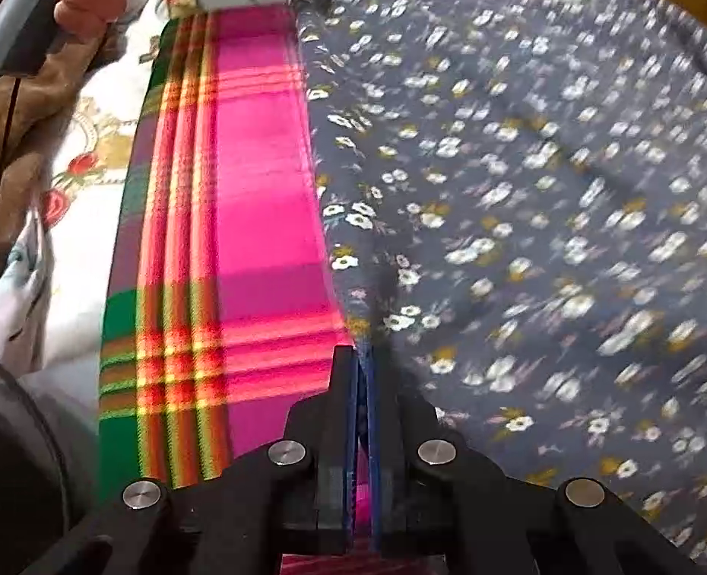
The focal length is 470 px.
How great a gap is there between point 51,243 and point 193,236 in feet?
1.562

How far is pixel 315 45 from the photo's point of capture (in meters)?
0.244

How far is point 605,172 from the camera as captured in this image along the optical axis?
0.670 ft

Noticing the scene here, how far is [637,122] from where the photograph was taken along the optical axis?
0.758ft

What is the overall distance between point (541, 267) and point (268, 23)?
0.739 feet

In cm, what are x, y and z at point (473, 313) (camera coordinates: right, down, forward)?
(4.0, 0.9, 15.7)

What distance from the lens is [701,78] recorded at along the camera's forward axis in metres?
0.256

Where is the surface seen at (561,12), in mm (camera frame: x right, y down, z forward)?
(163, -210, 296)

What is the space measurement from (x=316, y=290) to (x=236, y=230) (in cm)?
4.0

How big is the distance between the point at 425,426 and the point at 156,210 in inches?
5.43

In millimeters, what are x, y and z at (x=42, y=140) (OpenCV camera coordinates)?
(-507, -222, 615)

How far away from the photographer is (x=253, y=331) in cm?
14.9

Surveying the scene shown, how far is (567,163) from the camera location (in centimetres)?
20.7

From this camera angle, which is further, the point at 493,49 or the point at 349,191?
the point at 493,49

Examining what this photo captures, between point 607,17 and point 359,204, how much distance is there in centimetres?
30.4

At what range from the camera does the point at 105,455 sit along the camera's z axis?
0.124 meters

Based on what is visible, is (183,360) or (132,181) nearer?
(183,360)

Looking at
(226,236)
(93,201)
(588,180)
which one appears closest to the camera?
(226,236)

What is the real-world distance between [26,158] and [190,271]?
59.8cm

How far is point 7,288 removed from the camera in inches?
16.87

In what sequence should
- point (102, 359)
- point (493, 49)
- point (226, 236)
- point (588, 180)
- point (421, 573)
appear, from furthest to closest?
1. point (493, 49)
2. point (588, 180)
3. point (226, 236)
4. point (102, 359)
5. point (421, 573)

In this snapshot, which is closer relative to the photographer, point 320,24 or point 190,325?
point 190,325

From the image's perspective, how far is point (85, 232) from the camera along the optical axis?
53.3cm
